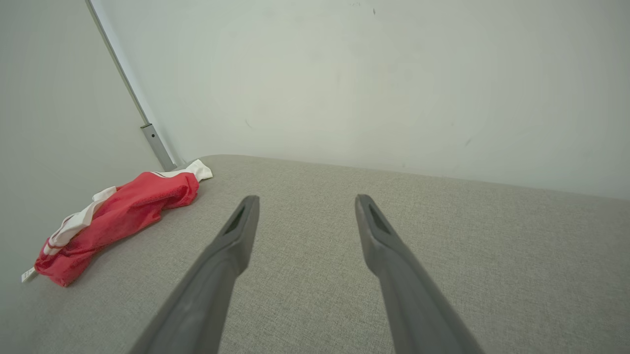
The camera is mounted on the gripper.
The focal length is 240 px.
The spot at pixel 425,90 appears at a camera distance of 45.1 centimetres.
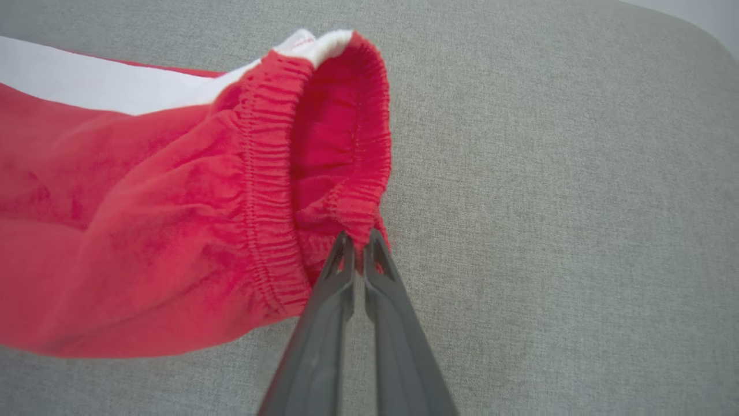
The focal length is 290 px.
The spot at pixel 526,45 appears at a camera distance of 22.0 centimetres.
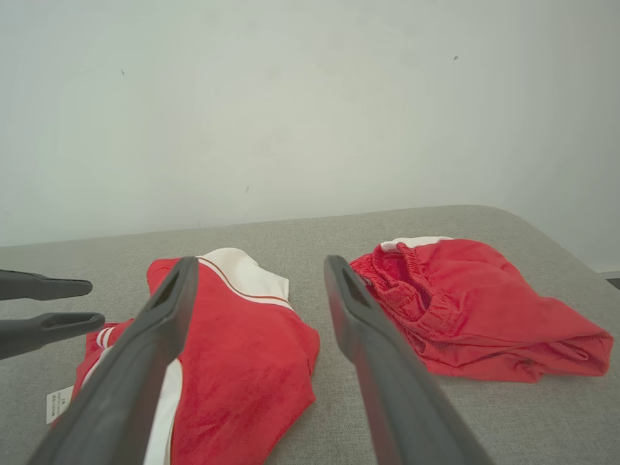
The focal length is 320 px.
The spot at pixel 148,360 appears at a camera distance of 6.6 centimetres.
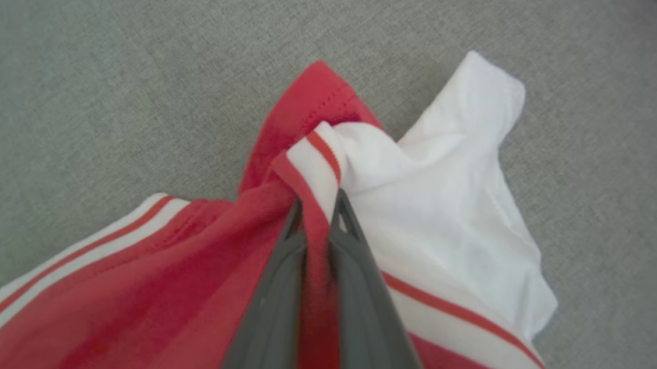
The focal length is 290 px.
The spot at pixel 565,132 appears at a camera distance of 12.7 centimetres.
